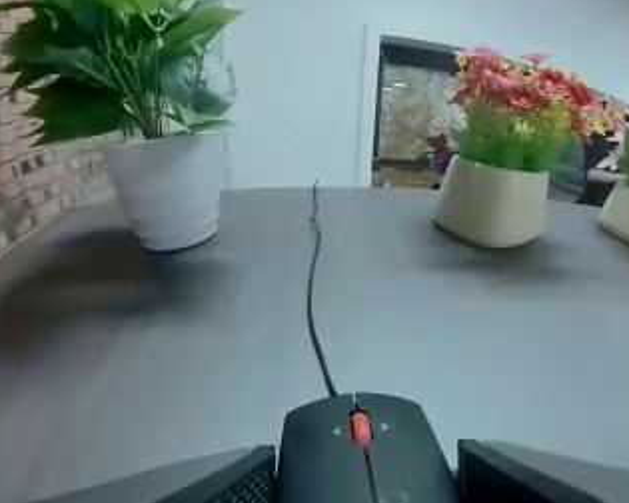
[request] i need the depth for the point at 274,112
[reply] approx. 1994 millimetres
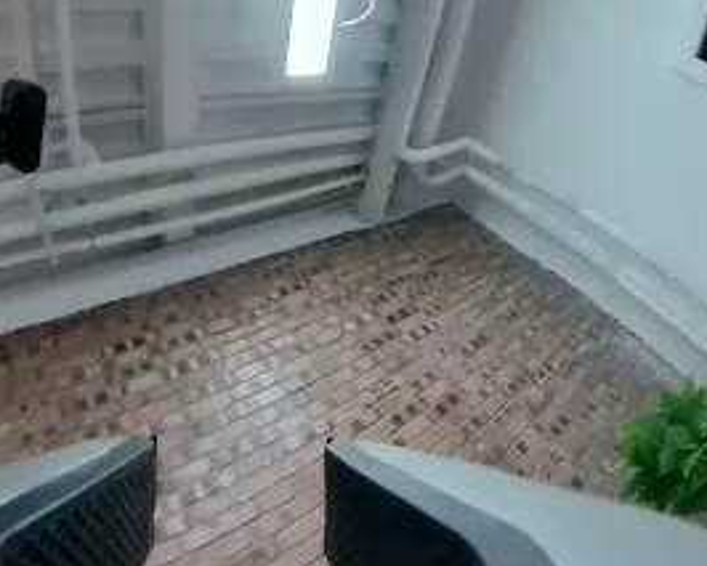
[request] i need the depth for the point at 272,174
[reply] approx. 1854 millimetres
